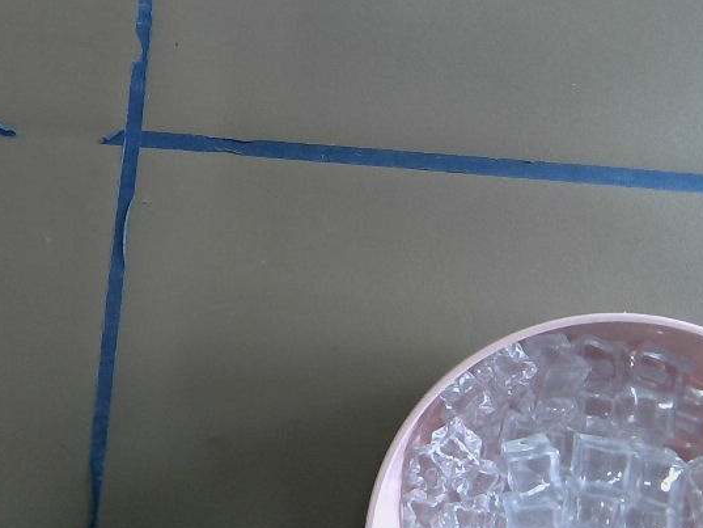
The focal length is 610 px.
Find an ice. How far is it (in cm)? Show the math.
Position in the image: (530, 457)
Edge pixels: (527, 437), (537, 495)
Apparent size = sqrt((537 - 527)^2 + (495 - 437)^2) = 59 px
Physical size: about 2.7 cm
Depth = focal length * physical size / apparent size = 610 * 2.7 / 59 = 27.9 cm
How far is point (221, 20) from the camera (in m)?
0.359
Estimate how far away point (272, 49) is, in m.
0.355
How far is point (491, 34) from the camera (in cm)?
34.3
